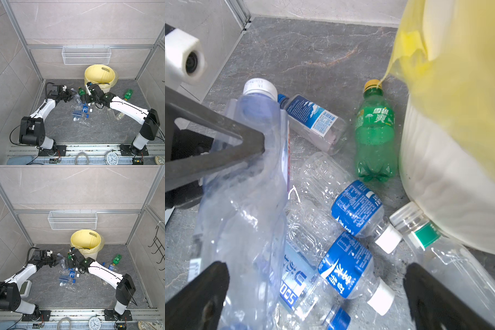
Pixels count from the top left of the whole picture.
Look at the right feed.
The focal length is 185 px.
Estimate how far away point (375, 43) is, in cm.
38.9
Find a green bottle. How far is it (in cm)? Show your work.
Position in the image: (375, 134)
Opposite edges: (355, 130), (394, 130)
Size in pixels = 394 - 355 = 39 px
Physical size ~ 5.8 cm
Distance from the camera = focal length * physical size / size in pixels = 185 * 5.8 / 39 = 27.5 cm
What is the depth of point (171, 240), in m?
0.383
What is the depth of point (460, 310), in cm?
6.2
